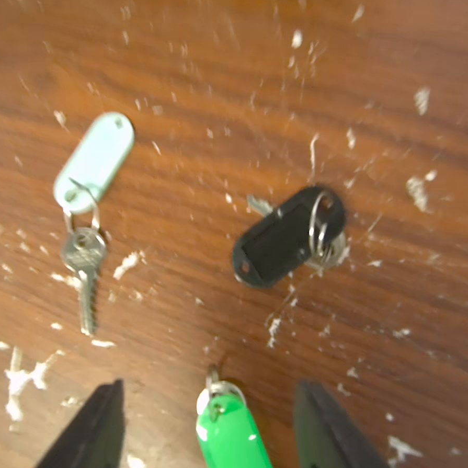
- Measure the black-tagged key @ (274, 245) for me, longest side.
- Around 2.0 inches
